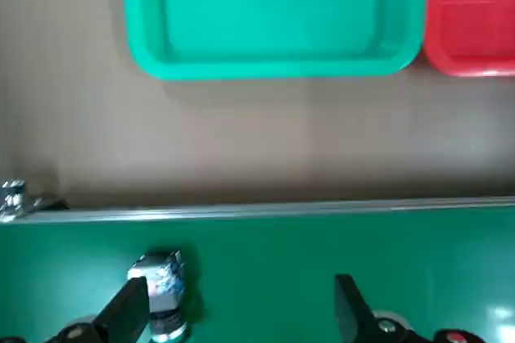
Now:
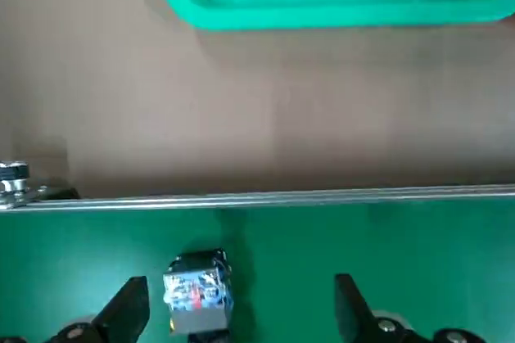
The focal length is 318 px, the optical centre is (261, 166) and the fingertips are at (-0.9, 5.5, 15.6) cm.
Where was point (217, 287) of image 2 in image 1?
[168, 279]
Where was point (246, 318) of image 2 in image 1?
[196, 302]
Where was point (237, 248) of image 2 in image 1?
[188, 249]
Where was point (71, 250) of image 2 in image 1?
[62, 255]
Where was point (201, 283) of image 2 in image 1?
[156, 276]
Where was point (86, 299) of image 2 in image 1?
[72, 299]
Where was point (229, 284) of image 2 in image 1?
[181, 276]
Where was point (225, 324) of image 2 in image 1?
[175, 306]
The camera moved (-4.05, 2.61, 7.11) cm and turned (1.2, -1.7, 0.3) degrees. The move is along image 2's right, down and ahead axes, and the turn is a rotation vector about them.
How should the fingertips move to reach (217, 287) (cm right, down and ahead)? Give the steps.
Same point in image 1: (168, 279)
Lens distortion: small
With the camera's turn undone = (168, 279) rotated by (-1.2, 1.7, -0.3) degrees = (178, 286)
Parallax in x = 178 - 217 = -39 px
Pixels from centre = 178 - 261 = -83 px
Depth = (focal length × move right - pixels from centre × move ahead) / parallax = (318 × (-4.05) - (-83) × 7.11) / (-39) = (-1287.9 - (-590.13)) / (-39) = -697.77 / (-39) = 17.9 cm
Right of the camera = (x - centre x) × depth / focal length = (217 - 261) × 17.9 / 318 = -2.5 cm
Down from the camera = (y - centre y) × depth / focal length = (287 - 166) × 17.9 / 318 = 6.8 cm
From the fingertips = (right, down, depth) - fingertips = (-2.5, 6.8, 17.9) - (-0.9, 5.5, 15.6) = (-1.6, 1.3, 2.3) cm
Would closing now pinch that exact spot? no
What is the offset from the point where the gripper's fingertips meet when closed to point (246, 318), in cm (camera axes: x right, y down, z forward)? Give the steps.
Same point in image 1: (196, 302)
Lens distortion: small
With the camera's turn undone = (196, 302) rotated by (-1.2, 1.7, -0.3) degrees = (206, 309)
Parallax in x = 206 - 246 = -40 px
Pixels from centre = 206 - 261 = -55 px
Depth = (focal length × move right - pixels from centre × move ahead) / parallax = (318 × (-4.05) - (-55) × 7.11) / (-40) = (-1287.9 - (-391.05)) / (-40) = -896.85 / (-40) = 22.4 cm
Right of the camera = (x - centre x) × depth / focal length = (246 - 261) × 22.4 / 318 = -1.1 cm
Down from the camera = (y - centre y) × depth / focal length = (318 - 166) × 22.4 / 318 = 10.7 cm
From the fingertips = (right, down, depth) - fingertips = (-1.1, 10.7, 22.4) - (-0.9, 5.5, 15.6) = (-0.2, 5.2, 6.8) cm
Would closing now pinch that exact spot? no
